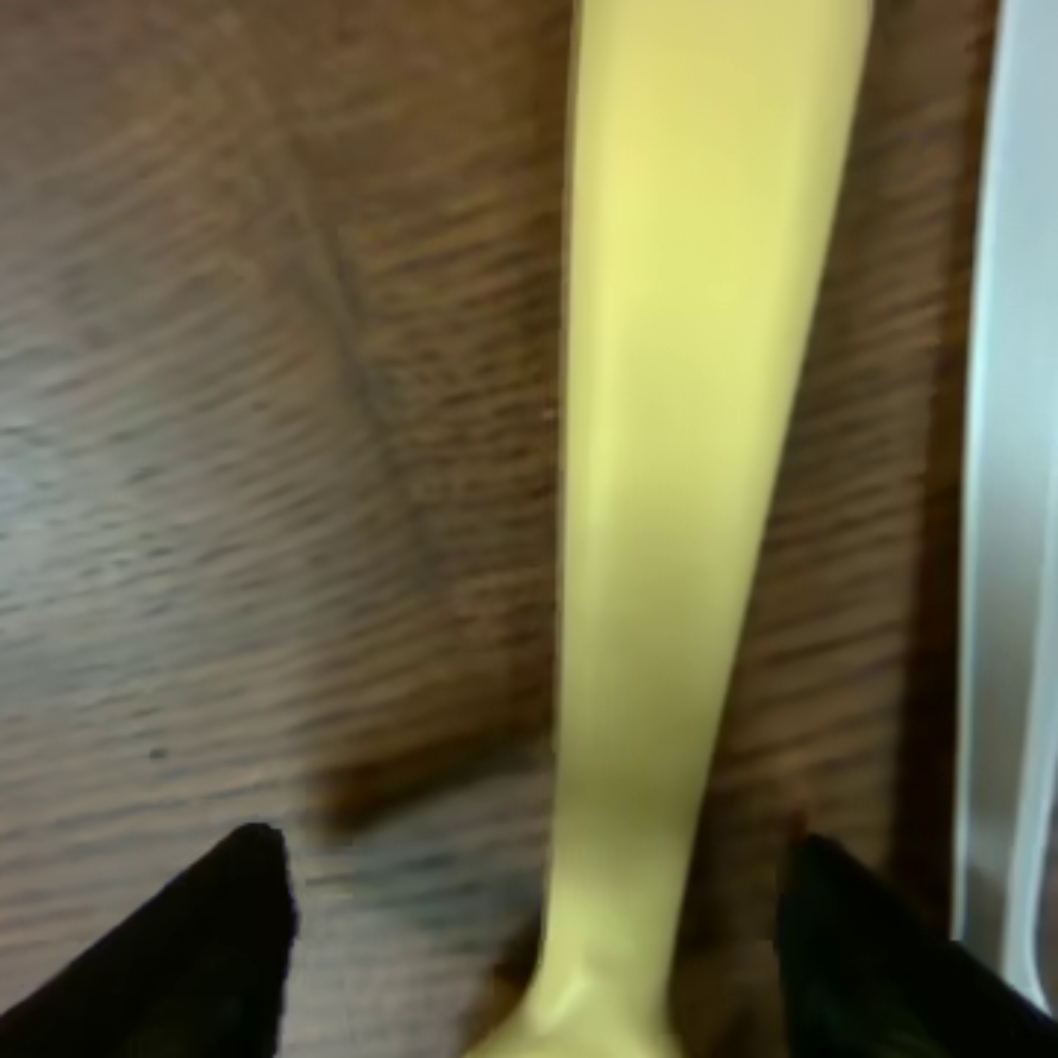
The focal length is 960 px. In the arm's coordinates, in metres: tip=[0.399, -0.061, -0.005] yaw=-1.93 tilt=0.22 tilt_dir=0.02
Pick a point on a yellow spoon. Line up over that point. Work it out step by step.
Yellow spoon: at (712, 77)
Going straight down, the gripper lands at: (530, 872)
Error right in the picture ~ 0.014 m
Error up in the picture ~ 0.073 m
Picture right, in the arm's axes = (cos(yaw), sin(yaw)) = (cos(-1.93), sin(-1.93)) = (-0.352, -0.936)
Picture up, in the arm's axes = (-sin(yaw), cos(yaw)) = (0.936, -0.352)
Move = error right * picture right + error up * picture up = 0.014 * (-0.352, -0.936) + 0.073 * (0.936, -0.352) = (0.063, -0.039) m
New position = tip + move = (0.399, -0.061) + (0.063, -0.039) = (0.462, -0.100) m
Length of the move = sqrt(0.063**2 + (-0.039)**2) = 0.074 m
Lined up before the move (within 0.02 m)? 0.074 >= 0.02, so no
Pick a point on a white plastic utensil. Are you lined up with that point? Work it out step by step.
White plastic utensil: at (1053, 210)
Going straight down, the gripper lands at: (530, 872)
Error right in the picture ~ 0.044 m
Error up in the picture ~ 0.064 m
Picture right, in the arm's axes = (cos(yaw), sin(yaw)) = (cos(-1.93), sin(-1.93)) = (-0.352, -0.936)
Picture up, in the arm's axes = (-sin(yaw), cos(yaw)) = (0.936, -0.352)
Move = error right * picture right + error up * picture up = 0.044 * (-0.352, -0.936) + 0.064 * (0.936, -0.352) = (0.044, -0.064) m
New position = tip + move = (0.399, -0.061) + (0.044, -0.064) = (0.443, -0.125) m
Length of the move = sqrt(0.044**2 + (-0.064)**2) = 0.078 m
Lined up (within 0.02 m)? 0.078 >= 0.02, so no
